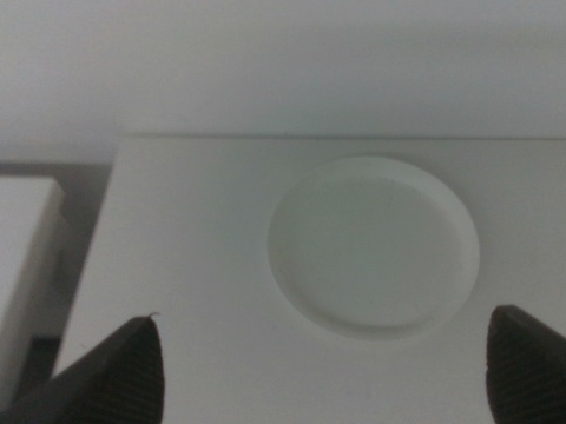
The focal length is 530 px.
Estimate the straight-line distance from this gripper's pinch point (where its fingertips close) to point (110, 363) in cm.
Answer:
4.7

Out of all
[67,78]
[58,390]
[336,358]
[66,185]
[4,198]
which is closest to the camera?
[58,390]

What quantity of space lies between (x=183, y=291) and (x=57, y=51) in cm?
24.1

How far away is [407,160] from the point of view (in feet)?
1.81

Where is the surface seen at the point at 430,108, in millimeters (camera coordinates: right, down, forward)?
(144, -100, 514)

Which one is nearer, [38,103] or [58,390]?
[58,390]

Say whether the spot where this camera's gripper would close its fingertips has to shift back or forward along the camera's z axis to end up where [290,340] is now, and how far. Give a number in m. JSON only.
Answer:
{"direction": "forward", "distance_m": 0.336}

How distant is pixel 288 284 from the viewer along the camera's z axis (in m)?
0.48

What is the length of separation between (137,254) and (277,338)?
15.9cm

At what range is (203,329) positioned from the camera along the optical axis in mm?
466

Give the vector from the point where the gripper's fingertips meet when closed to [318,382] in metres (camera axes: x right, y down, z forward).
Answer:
(0.020, 0.107, 0.314)

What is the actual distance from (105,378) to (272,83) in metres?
0.44

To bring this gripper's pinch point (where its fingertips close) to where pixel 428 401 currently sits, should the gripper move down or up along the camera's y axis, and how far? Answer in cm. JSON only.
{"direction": "down", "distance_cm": 11.9}

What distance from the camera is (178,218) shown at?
0.53 meters

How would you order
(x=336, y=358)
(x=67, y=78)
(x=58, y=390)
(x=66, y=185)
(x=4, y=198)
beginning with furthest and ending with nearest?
1. (x=66, y=185)
2. (x=4, y=198)
3. (x=67, y=78)
4. (x=336, y=358)
5. (x=58, y=390)

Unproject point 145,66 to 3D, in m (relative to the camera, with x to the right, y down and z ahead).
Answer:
(-0.124, -0.132, 0.493)

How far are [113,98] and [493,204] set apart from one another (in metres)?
0.39

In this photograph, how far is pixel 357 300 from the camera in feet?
1.54

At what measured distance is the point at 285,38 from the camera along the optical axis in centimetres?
45.7

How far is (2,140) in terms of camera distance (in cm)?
59.6

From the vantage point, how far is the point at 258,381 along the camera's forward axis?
0.44 m

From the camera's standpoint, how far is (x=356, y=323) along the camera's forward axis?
45.8 centimetres

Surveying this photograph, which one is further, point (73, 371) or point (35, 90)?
point (35, 90)

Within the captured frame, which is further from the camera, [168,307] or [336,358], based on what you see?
[168,307]

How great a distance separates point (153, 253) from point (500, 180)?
1.148 feet

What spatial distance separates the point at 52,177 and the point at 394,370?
45.3 cm

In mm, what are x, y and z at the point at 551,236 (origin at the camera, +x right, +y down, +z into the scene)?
(253, 23, 495)
